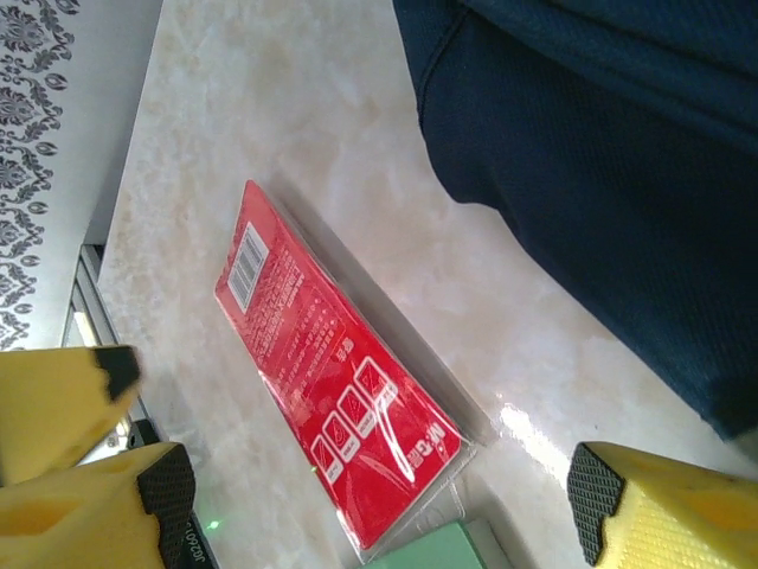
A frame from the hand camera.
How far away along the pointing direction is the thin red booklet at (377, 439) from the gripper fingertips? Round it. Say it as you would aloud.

Seven centimetres

